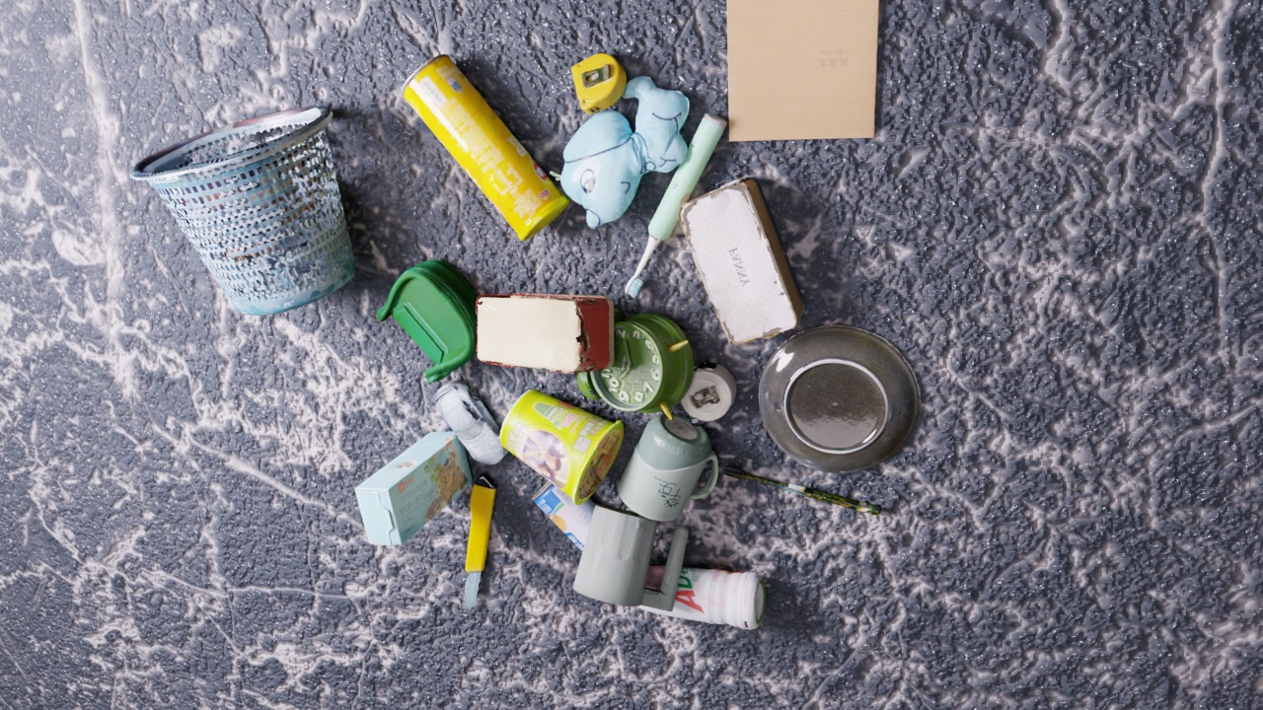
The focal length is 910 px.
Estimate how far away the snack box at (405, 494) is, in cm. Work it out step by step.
Edge pixels: (363, 525), (465, 450)
Physical span ≈ 15.8 cm
Apparent span = √((465 - 363)² + (525 - 450)²) = 127 px
Depth = focal length · physical span / apparent span = 910 · 15.8 / 127 = 113.2 cm
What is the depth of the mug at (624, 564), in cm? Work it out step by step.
Edge pixels: (583, 549), (680, 574)
Physical span ≈ 12.0 cm
Apparent span = √((680 - 583)² + (574 - 549)²) = 100 px
Depth = focal length · physical span / apparent span = 910 · 12.0 / 100 = 109.2 cm
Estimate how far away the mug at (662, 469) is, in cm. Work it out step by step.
Edge pixels: (697, 425), (650, 519)
Physical span ≈ 12.5 cm
Apparent span = √((697 - 650)² + (519 - 425)²) = 105 px
Depth = focal length · physical span / apparent span = 910 · 12.5 / 105 = 108.3 cm
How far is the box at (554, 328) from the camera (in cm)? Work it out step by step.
Edge pixels: (476, 331), (613, 335)
Physical span ≈ 15.6 cm
Apparent span = √((613 - 476)² + (335 - 331)²) = 137 px
Depth = focal length · physical span / apparent span = 910 · 15.6 / 137 = 103.6 cm
